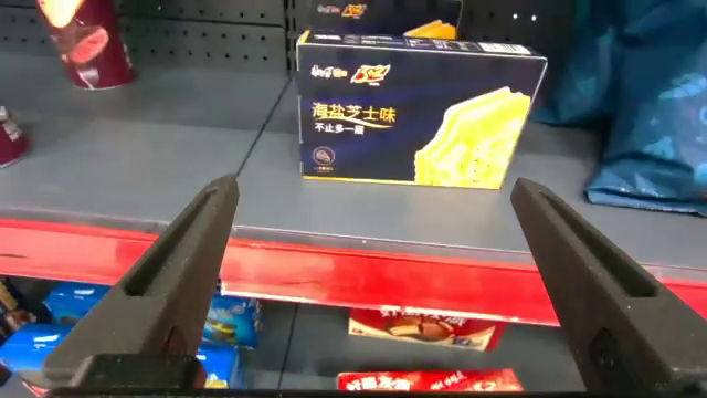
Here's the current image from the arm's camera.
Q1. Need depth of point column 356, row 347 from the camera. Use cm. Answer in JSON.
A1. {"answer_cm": 62.9}

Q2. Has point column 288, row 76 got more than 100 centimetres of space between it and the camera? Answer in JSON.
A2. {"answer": false}

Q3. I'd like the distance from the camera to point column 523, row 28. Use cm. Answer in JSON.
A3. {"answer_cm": 44.3}

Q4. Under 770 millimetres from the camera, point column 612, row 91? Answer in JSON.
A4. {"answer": true}

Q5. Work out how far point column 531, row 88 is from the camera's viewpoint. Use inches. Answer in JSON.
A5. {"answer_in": 10.1}

